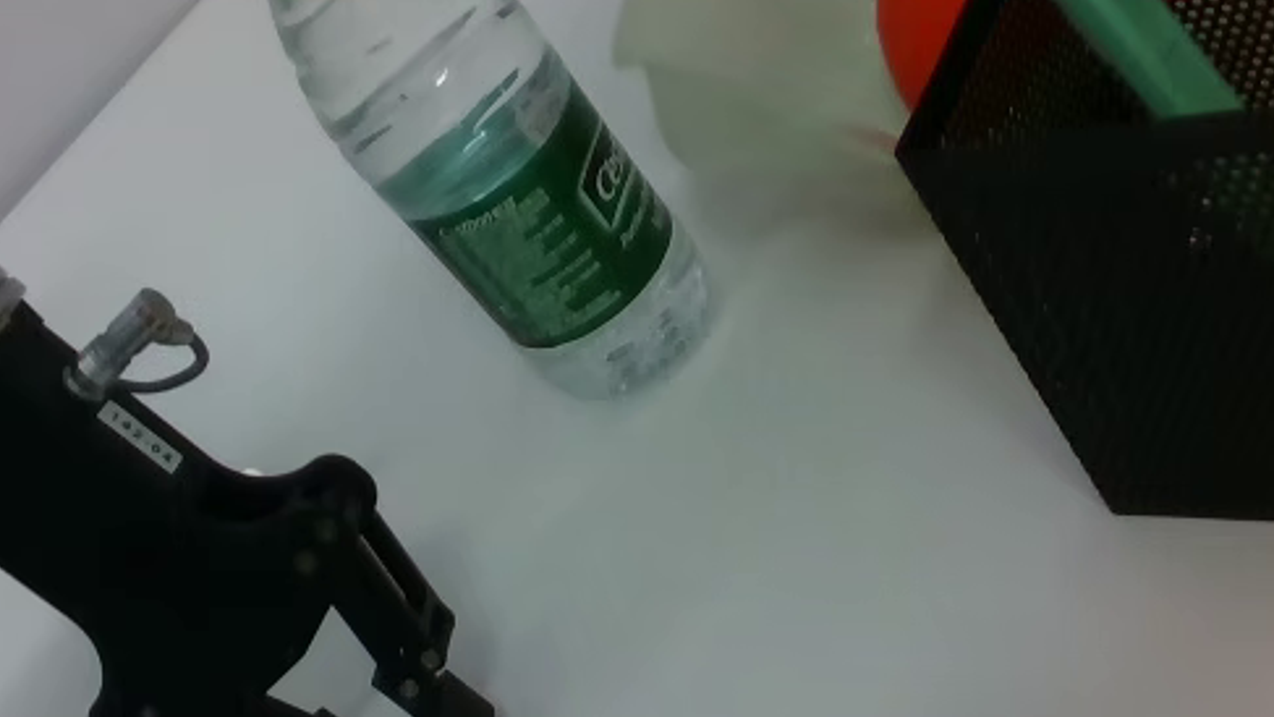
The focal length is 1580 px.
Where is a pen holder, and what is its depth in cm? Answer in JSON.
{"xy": [1175, 276], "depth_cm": 26.4}
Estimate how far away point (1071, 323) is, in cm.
28.6
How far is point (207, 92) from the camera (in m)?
0.796
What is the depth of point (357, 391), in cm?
54.5
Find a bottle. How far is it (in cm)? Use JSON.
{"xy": [430, 74], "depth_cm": 38.7}
